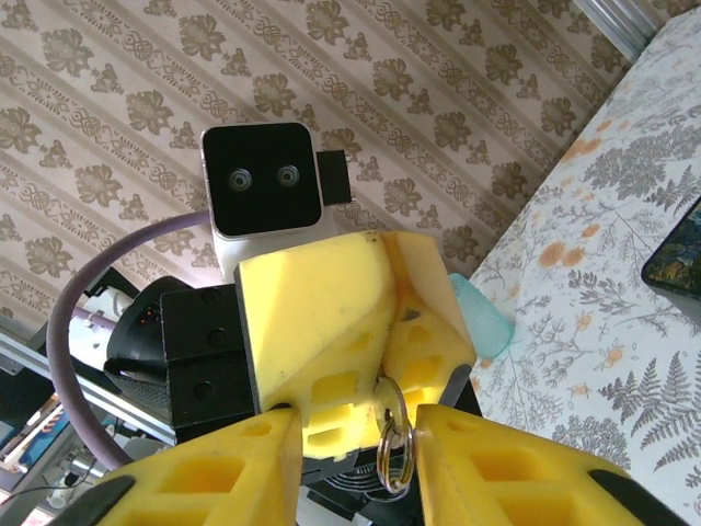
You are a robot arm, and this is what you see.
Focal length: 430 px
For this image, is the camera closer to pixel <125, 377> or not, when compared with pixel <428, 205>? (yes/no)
Yes.
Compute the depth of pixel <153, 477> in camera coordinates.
Approx. 64 millimeters.
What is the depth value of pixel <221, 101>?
Approx. 677 millimeters.
